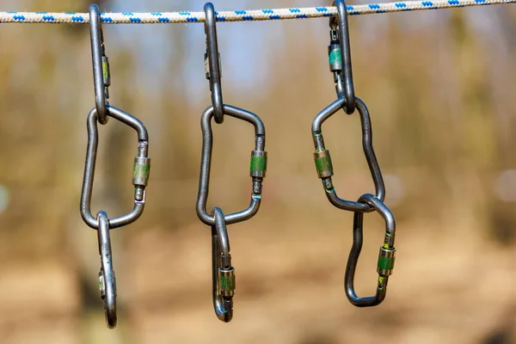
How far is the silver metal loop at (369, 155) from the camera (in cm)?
67.0
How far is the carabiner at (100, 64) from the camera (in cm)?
62.0
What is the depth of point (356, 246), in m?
0.65
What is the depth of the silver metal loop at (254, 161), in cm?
64.9
